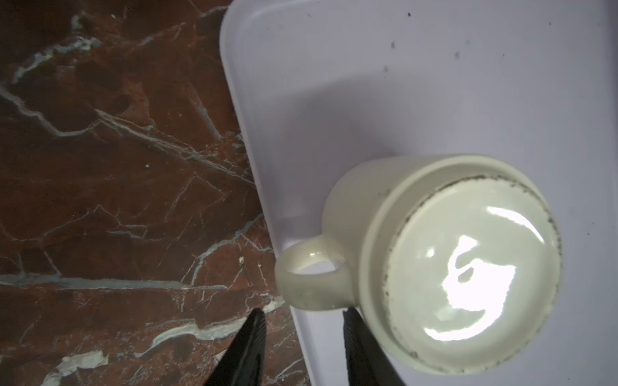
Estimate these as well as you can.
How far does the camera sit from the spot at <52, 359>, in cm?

Around 15.2 centimeters.

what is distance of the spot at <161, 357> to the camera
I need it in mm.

I'd estimate 159 millimeters.

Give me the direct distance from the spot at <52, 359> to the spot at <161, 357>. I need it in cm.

They're about 7.0 centimeters apart.

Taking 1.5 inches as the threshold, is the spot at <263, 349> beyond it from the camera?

yes

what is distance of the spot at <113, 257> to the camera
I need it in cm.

It's roughly 14.9 centimeters from the lens.

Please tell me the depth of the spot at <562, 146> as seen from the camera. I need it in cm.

Estimated at 17.2 centimeters.

